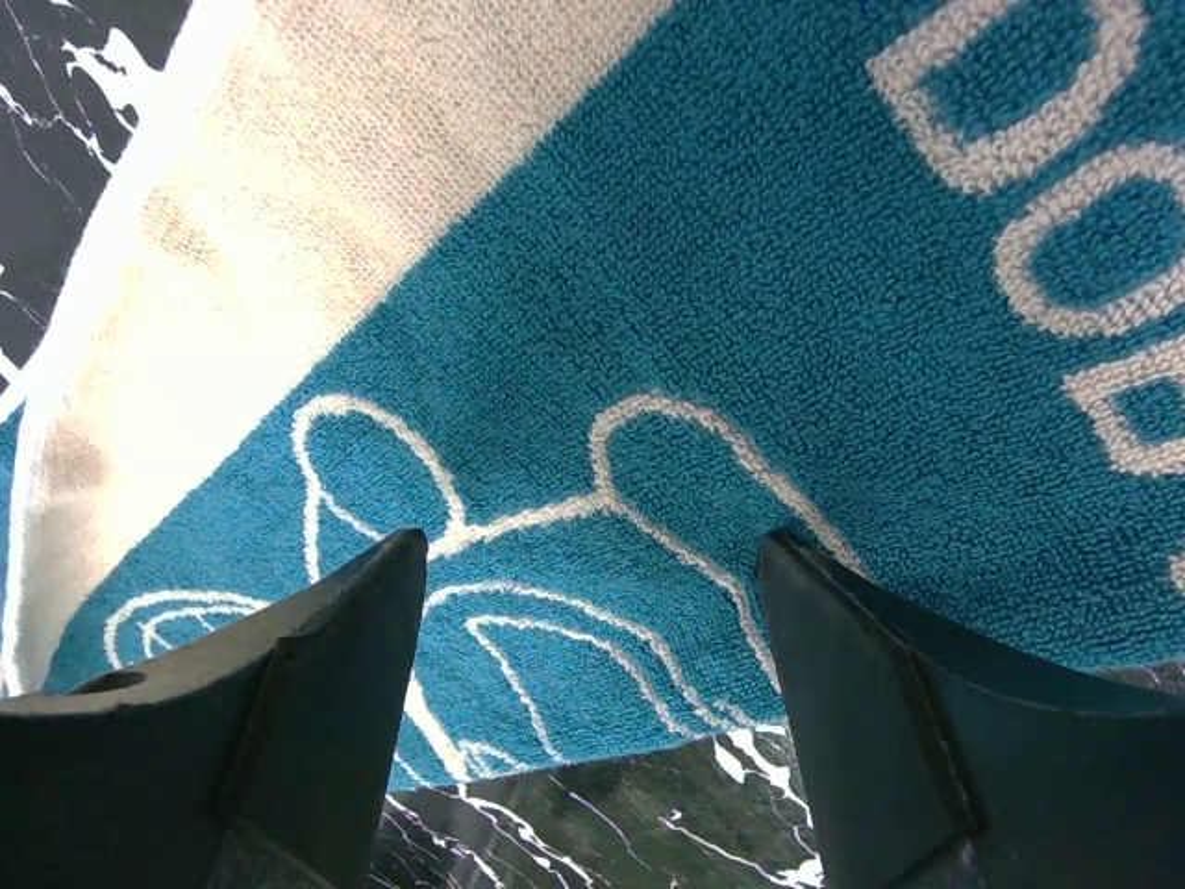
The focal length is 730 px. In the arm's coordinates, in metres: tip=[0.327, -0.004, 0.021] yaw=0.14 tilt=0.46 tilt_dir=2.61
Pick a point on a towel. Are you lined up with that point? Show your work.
Towel: pixel (598, 295)
Spot straight below the gripper: (604, 524)
Offset right in the picture ≈ -0.001 m
Offset up in the picture ≈ 0.051 m
Picture right, in the arm's axes = (cos(yaw), sin(yaw)) = (cos(0.14), sin(0.14)) = (0.990, 0.140)
Picture up, in the arm's axes = (-sin(yaw), cos(yaw)) = (-0.140, 0.990)
Move = offset right · picture right + offset up · picture up = -0.001 · (0.990, 0.140) + 0.051 · (-0.140, 0.990) = (-0.008, 0.050) m
New position = tip + move = (0.327, -0.004) + (-0.008, 0.050) = (0.319, 0.046) m
Distance to move = √((-0.008)² + 0.050²) = 0.051 m
Lined up (within 0.02 m)? 0.051 ≥ 0.02, so no
